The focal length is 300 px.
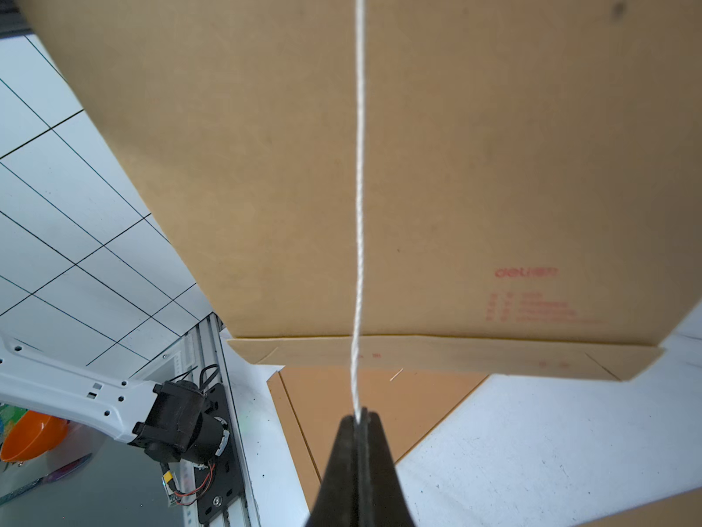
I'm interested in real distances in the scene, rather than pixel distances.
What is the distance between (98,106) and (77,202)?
549 mm

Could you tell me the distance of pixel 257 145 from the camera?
102 mm

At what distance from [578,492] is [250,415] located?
45.9cm

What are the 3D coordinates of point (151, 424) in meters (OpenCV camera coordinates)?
(-0.261, 0.196, 0.392)

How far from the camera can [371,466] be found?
70 millimetres

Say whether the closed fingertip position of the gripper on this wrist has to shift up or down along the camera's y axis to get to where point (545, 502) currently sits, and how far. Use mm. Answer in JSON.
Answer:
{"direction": "down", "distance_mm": 184}

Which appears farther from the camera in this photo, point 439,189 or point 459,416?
point 459,416

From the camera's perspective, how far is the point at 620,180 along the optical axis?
91 mm

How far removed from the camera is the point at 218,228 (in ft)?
0.429

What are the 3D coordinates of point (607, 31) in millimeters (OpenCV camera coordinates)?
(62, -53, 70)

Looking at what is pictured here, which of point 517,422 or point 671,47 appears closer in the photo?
point 671,47

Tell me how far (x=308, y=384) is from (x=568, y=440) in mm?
364

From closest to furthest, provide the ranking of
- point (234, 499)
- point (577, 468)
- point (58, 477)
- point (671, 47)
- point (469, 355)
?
point (671, 47) < point (469, 355) < point (577, 468) < point (234, 499) < point (58, 477)

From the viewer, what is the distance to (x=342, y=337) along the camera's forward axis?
0.168 m

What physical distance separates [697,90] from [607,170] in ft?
0.077

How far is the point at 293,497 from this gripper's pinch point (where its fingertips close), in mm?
400

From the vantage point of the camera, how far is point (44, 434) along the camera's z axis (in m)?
0.609

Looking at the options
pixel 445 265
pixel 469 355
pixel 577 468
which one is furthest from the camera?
pixel 577 468

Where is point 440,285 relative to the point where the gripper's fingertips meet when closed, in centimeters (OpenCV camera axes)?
(3.7, -4.1, 3.7)

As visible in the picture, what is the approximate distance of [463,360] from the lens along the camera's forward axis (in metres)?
0.166

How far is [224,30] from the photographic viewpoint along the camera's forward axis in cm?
8.3

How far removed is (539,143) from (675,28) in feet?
0.109

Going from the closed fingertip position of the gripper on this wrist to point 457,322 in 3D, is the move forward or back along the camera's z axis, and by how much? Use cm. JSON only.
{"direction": "forward", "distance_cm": 5.1}

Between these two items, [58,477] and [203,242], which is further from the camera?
[58,477]

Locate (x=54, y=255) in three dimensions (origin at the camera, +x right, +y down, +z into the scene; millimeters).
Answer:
(-516, -14, 524)

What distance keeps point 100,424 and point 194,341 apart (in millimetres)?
327

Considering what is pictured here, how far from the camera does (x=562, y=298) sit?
0.125 meters
